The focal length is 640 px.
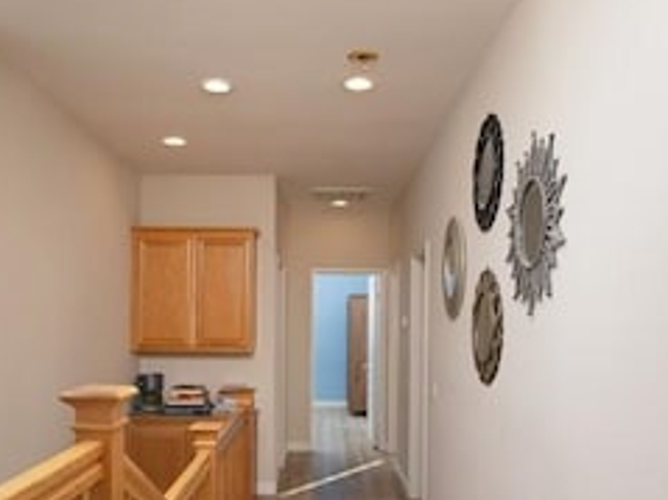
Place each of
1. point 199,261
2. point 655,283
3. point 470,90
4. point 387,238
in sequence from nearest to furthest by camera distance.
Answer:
point 655,283 < point 470,90 < point 199,261 < point 387,238

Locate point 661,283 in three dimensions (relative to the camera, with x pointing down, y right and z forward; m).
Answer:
(0.08, 0.69, 1.34)

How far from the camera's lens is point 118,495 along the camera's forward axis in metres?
1.60

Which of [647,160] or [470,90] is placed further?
[470,90]

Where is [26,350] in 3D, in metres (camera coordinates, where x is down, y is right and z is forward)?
(0.53, -1.53, 3.19)

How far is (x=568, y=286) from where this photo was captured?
1838mm

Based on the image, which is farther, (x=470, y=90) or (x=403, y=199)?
(x=403, y=199)

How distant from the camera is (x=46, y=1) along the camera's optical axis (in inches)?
96.2

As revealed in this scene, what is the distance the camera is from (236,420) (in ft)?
12.4

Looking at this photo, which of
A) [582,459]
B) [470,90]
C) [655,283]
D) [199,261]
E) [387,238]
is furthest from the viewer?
[387,238]

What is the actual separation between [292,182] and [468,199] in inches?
111

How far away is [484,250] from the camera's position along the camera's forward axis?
274cm

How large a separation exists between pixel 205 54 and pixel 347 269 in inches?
158

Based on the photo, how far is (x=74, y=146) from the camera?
392 cm

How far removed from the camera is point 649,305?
1.38m

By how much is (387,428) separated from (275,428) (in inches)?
76.9

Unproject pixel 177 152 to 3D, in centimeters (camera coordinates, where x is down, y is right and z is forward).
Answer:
(-67, -112, 474)

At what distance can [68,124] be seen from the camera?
151 inches

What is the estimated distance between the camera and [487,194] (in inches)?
106

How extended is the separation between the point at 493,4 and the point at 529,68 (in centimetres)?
35

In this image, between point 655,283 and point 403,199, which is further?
point 403,199

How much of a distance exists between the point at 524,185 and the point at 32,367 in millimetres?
2563

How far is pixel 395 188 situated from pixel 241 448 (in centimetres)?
283
